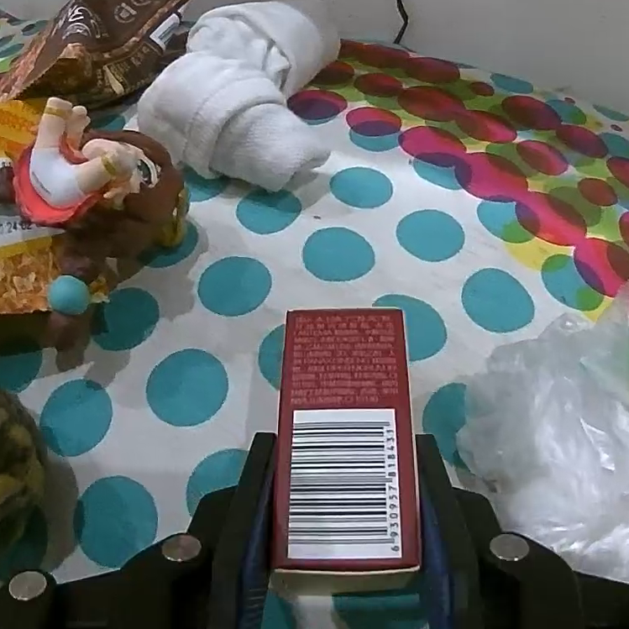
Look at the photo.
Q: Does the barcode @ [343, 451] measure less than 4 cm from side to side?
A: yep
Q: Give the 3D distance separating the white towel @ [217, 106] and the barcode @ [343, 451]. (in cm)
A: 12.6 cm
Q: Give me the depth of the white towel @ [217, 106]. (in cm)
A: 16.4 cm
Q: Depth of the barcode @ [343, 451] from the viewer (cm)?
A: 10.2 cm
